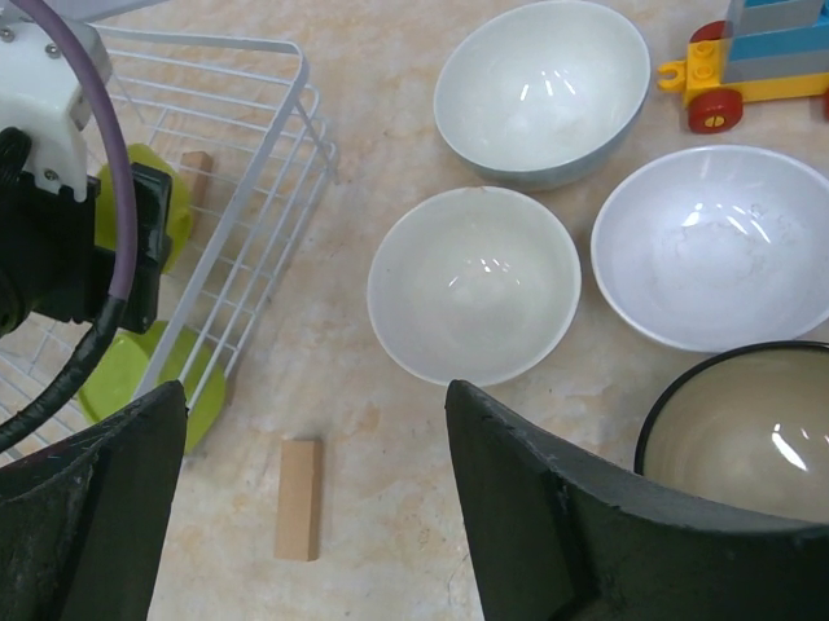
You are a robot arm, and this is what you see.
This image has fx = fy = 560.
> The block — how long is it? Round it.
3 inches
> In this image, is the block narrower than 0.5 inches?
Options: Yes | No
No
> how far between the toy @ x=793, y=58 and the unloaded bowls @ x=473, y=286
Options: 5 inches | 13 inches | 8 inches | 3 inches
8 inches
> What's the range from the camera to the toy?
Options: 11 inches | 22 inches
11 inches
